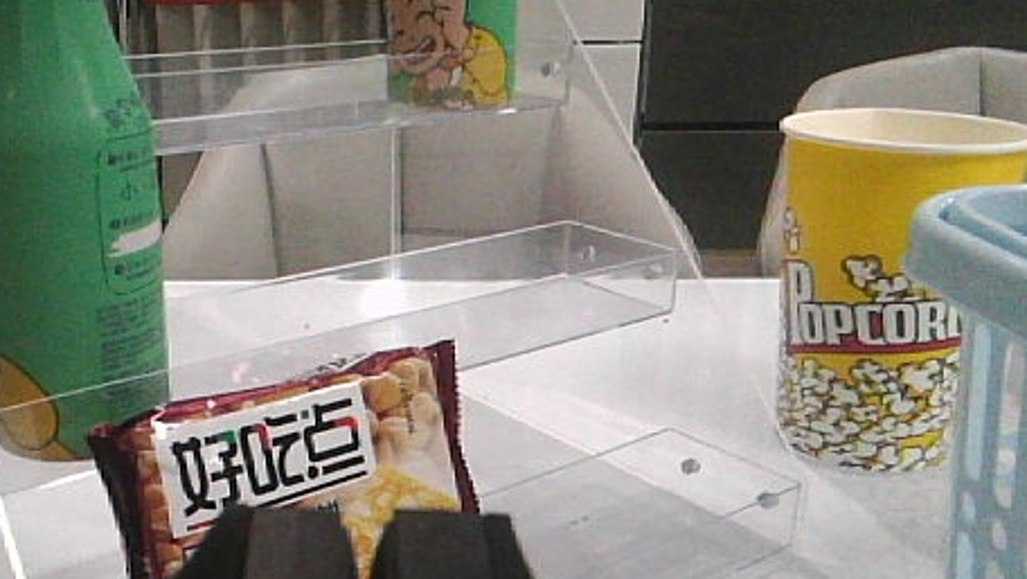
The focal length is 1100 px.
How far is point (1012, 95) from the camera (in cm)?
109.4
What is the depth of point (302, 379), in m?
0.39
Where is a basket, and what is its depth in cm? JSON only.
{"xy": [998, 246], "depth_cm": 32.1}
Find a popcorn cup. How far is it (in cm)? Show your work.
Position in the image: (868, 336)
Opposite edges: (906, 470), (912, 112)
Size in pixels = √((912 - 906)² + (470 - 112)²) = 358 px
Actual size ≈ 19.3 cm
Depth = focal length · actual size / size in pixels = 1100 · 19.3 / 358 = 59.3 cm
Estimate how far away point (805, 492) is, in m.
0.58
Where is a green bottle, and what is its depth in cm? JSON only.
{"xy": [52, 127], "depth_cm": 35.1}
